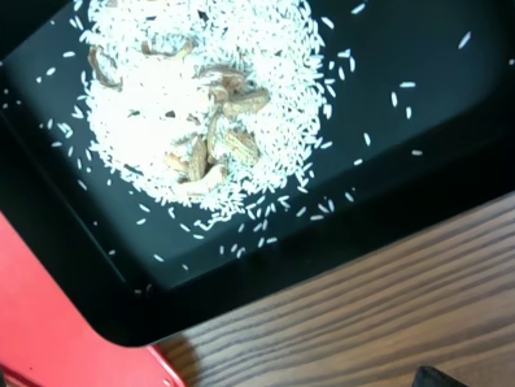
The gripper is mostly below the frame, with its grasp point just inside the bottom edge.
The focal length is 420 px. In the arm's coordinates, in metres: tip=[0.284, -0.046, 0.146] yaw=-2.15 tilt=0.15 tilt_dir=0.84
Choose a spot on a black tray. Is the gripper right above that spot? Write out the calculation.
Black tray: at (494, 148)
Spot straight below the gripper: (249, 186)
Offset right in the image ≈ 0.120 m
Offset up in the image ≈ 0.027 m
Image right, in the arm's axes = (cos(yaw), sin(yaw)) = (cos(-2.15), sin(-2.15)) = (-0.547, -0.837)
Image up, in the arm's axes = (-sin(yaw), cos(yaw)) = (0.837, -0.547)
Move = offset right * image right + offset up * image up = 0.120 * (-0.547, -0.837) + 0.027 * (0.837, -0.547) = (-0.043, -0.115) m
Goal = tip + move = (0.284, -0.046) + (-0.043, -0.115) = (0.241, -0.161) m
Distance to move = sqrt((-0.043)^2 + (-0.115)^2) = 0.123 m
Lined up (within 0.02 m)? 0.123 >= 0.02, so no
